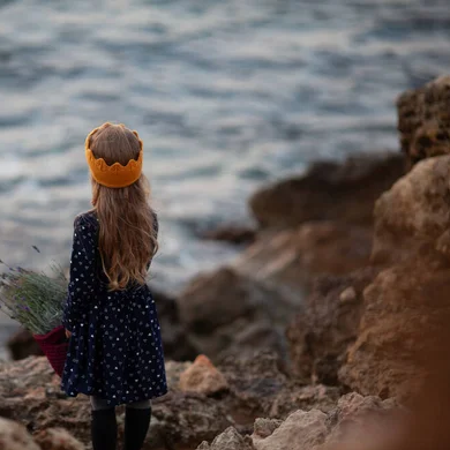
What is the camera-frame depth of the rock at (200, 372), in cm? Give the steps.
Edges: (195, 358), (226, 389)
True size across the view ≈ 23.7 cm
Size in pixels = √((226 − 195)² + (389 − 358)²) = 44 px
Focal length ≈ 930 px
Depth = focal length × true size / size in pixels = 930 × 23.7 / 44 = 500.9 cm
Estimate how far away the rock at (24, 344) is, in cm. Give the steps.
Edges: (20, 329), (36, 355)
True size across the view ≈ 28.3 cm
Size in pixels = √((36 − 20)² + (355 − 329)²) = 31 px
Depth = focal length × true size / size in pixels = 930 × 28.3 / 31 = 849.0 cm
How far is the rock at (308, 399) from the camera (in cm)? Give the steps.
Edges: (270, 405), (340, 394)
True size across the view ≈ 35.5 cm
Size in pixels = √((340 − 270)² + (405 − 394)²) = 71 px
Depth = focal length × true size / size in pixels = 930 × 35.5 / 71 = 465.0 cm
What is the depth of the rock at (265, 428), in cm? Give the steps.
Edges: (253, 424), (280, 424)
True size across the view ≈ 11.7 cm
Size in pixels = 280 − 253 = 27 px
Depth = focal length × true size / size in pixels = 930 × 11.7 / 27 = 403.0 cm
